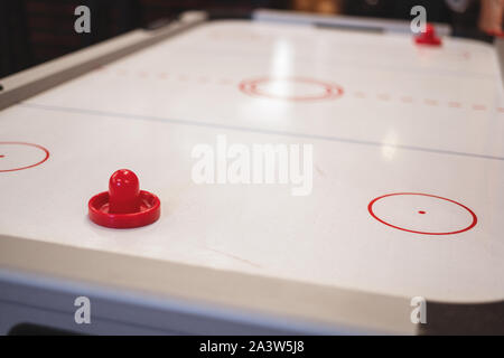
> For this image, determine the depth of the red air hockey mallet at (124, 204).
Approx. 119.1 cm
> Am I right that the red air hockey mallet at (124, 204) is wider than 20 cm? (yes/no)
No
